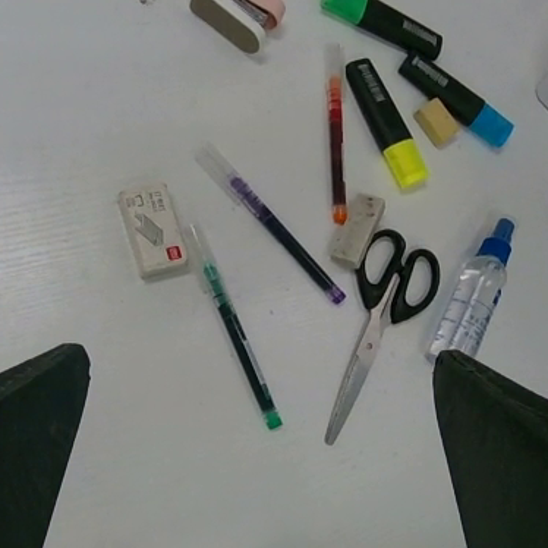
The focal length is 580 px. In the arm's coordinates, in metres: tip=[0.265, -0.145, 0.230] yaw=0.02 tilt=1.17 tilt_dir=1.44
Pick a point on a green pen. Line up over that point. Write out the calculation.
Green pen: pixel (201, 255)
Where the gripper would land: (151, 407)
Offset right in the picture ≈ 0.026 m
Offset up in the picture ≈ 0.098 m
Picture right, in the arm's axes = (cos(yaw), sin(yaw)) = (cos(0.02), sin(0.02)) = (1.000, 0.020)
Picture up, in the arm's axes = (-sin(yaw), cos(yaw)) = (-0.020, 1.000)
Move = offset right × picture right + offset up × picture up = 0.026 × (1.000, 0.020) + 0.098 × (-0.020, 1.000) = (0.024, 0.099) m
Target = tip + move = (0.265, -0.145) + (0.024, 0.099) = (0.289, -0.046) m
Length of the move = √(0.024² + 0.099²) = 0.102 m
Lined up before the move (within 0.02 m)? 0.102 ≥ 0.02, so no
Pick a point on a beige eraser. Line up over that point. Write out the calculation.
Beige eraser: pixel (432, 116)
Where the gripper would land: (151, 407)
Offset right in the picture ≈ 0.199 m
Offset up in the picture ≈ 0.226 m
Picture right, in the arm's axes = (cos(yaw), sin(yaw)) = (cos(0.02), sin(0.02)) = (1.000, 0.020)
Picture up, in the arm's axes = (-sin(yaw), cos(yaw)) = (-0.020, 1.000)
Move = offset right × picture right + offset up × picture up = 0.199 × (1.000, 0.020) + 0.226 × (-0.020, 1.000) = (0.194, 0.230) m
Target = tip + move = (0.265, -0.145) + (0.194, 0.230) = (0.459, 0.085) m
Length of the move = √(0.194² + 0.230²) = 0.301 m
Lined up before the move (within 0.02 m)? 0.301 ≥ 0.02, so no
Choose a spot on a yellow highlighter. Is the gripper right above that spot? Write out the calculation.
Yellow highlighter: pixel (390, 131)
Where the gripper would land: (151, 407)
Offset right in the picture ≈ 0.159 m
Offset up in the picture ≈ 0.205 m
Picture right, in the arm's axes = (cos(yaw), sin(yaw)) = (cos(0.02), sin(0.02)) = (1.000, 0.020)
Picture up, in the arm's axes = (-sin(yaw), cos(yaw)) = (-0.020, 1.000)
Move = offset right × picture right + offset up × picture up = 0.159 × (1.000, 0.020) + 0.205 × (-0.020, 1.000) = (0.155, 0.208) m
Target = tip + move = (0.265, -0.145) + (0.155, 0.208) = (0.420, 0.063) m
Length of the move = √(0.155² + 0.208²) = 0.259 m
Lined up (within 0.02 m)? 0.259 ≥ 0.02, so no
